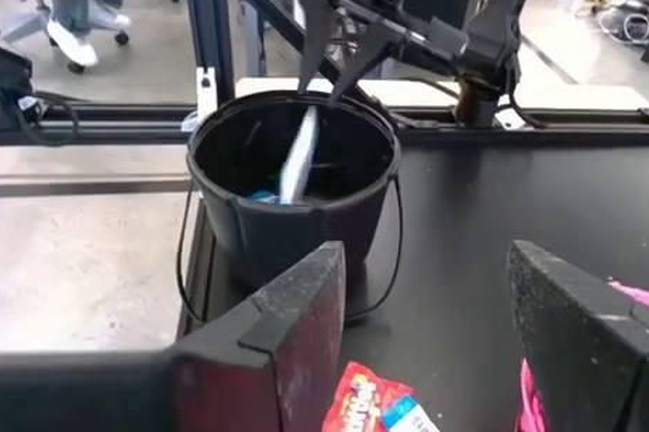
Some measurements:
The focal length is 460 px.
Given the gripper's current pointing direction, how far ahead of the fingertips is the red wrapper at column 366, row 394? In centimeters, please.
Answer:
I'd say 18.0 cm.
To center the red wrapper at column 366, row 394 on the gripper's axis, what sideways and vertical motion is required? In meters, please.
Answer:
Shift 0.026 m to the left and 0.221 m down.
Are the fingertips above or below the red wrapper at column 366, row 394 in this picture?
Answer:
In the picture, the fingertips are above the red wrapper at column 366, row 394.
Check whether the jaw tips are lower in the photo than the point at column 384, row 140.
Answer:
Yes.
